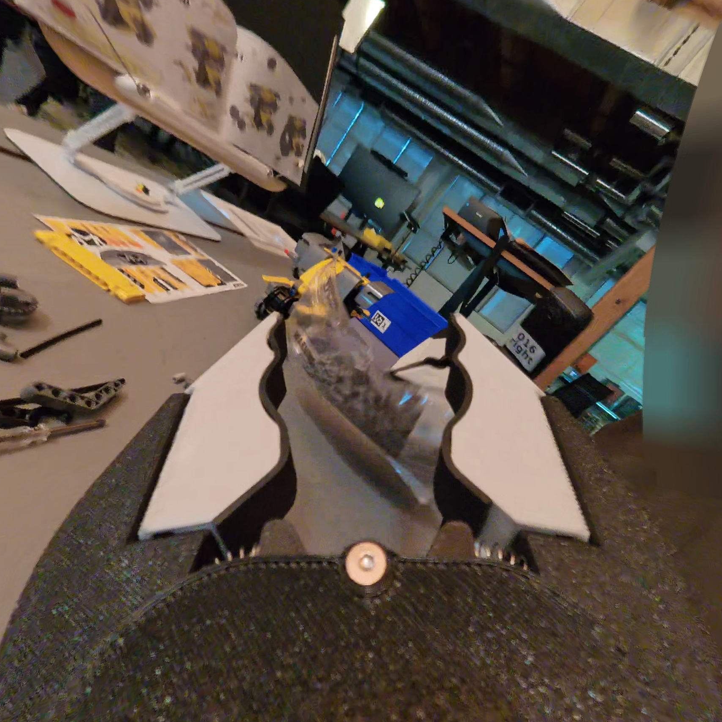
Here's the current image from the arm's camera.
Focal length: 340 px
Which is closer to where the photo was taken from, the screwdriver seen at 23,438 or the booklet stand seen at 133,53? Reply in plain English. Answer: The screwdriver, by the look of it.
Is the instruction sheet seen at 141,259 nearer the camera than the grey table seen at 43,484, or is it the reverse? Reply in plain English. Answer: Closer: the grey table
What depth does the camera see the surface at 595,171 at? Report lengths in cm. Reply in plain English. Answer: Somewhere near 395.0 cm.
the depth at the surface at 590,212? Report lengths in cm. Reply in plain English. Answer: 456.5 cm, roughly.
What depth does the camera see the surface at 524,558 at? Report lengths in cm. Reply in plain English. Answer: The camera is 6.1 cm from the surface at 524,558.
